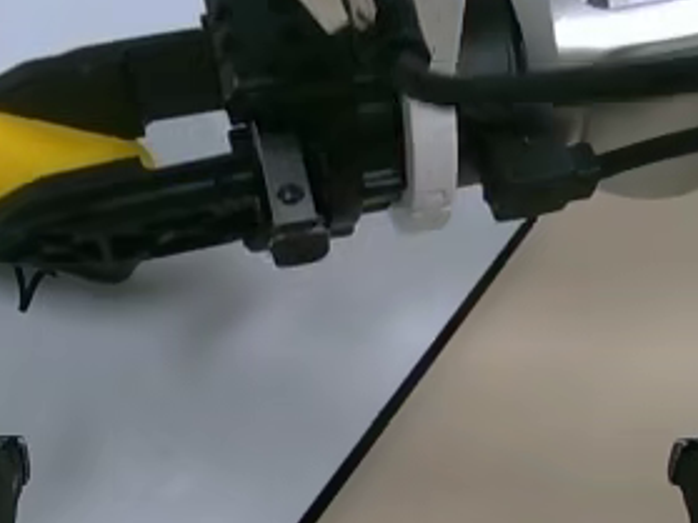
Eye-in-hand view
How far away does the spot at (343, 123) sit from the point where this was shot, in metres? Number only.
0.237
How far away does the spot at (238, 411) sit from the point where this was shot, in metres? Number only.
0.306
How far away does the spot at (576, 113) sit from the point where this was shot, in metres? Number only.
0.242
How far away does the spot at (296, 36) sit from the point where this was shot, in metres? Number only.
0.240
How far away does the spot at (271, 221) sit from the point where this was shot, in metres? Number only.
0.240
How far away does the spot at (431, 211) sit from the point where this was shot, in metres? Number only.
0.246
